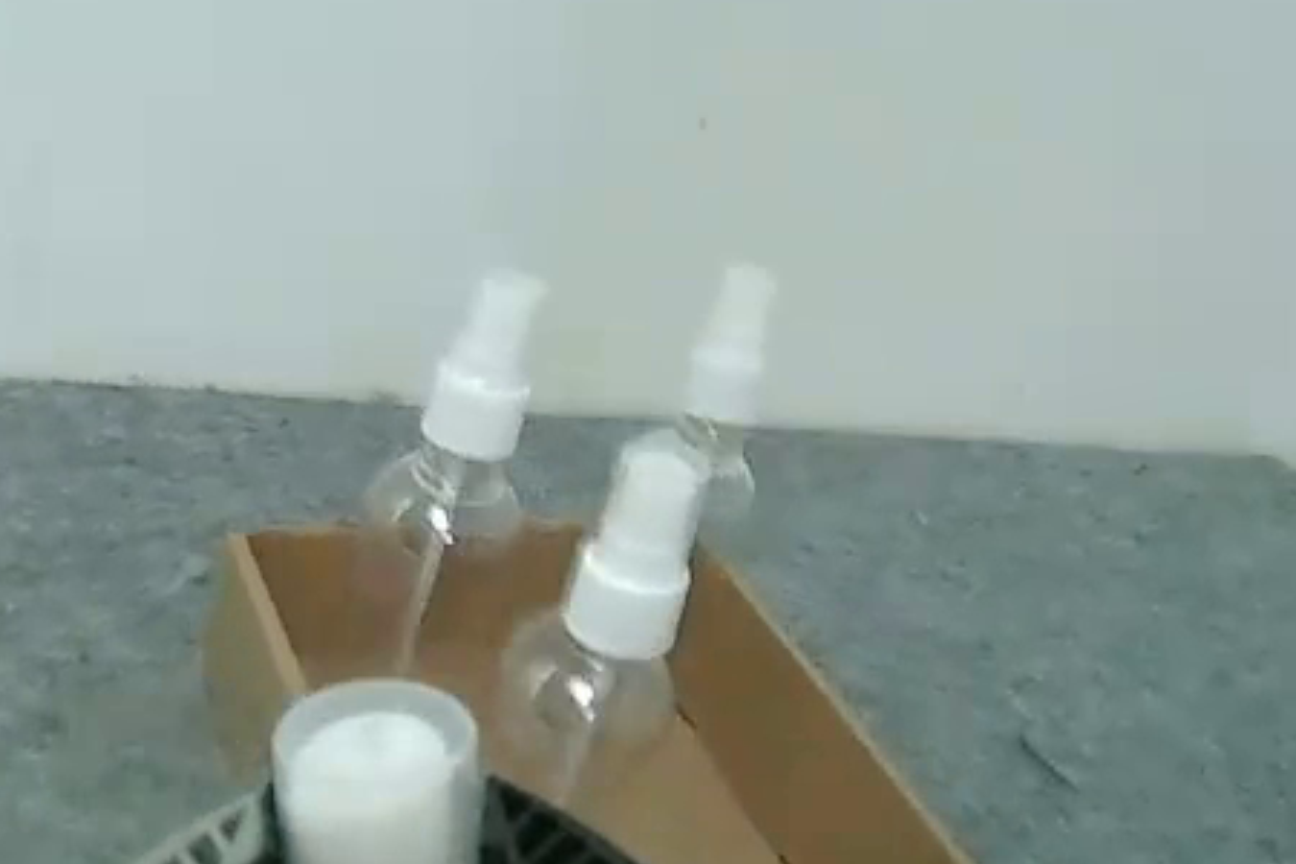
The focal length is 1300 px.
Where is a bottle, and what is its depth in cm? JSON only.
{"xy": [444, 508], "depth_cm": 30.7}
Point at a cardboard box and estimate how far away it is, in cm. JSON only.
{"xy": [764, 810], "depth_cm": 37.8}
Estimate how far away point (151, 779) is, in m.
0.338
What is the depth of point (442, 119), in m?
0.453
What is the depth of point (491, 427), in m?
0.291
